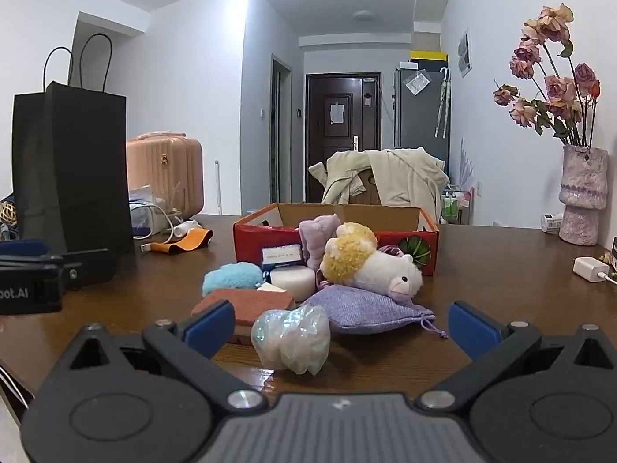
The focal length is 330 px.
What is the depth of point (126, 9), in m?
2.417
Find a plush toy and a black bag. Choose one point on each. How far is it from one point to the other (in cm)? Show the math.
Plush toy: pixel (353, 261), depth ≈ 37.2 cm
Black bag: pixel (68, 141), depth ≈ 37.1 cm
Gap across the image ≈ 48.3 cm
Depth gap = 37.2 - 37.1 = 0.1 cm
Straight-line distance = √(gap across the image² + depth gap²) = √(48.3² + 0.1²) = 48.3 cm
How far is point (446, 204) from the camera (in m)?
2.153
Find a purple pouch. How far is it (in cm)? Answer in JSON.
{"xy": [353, 310], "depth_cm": 30.7}
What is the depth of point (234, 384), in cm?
6.0
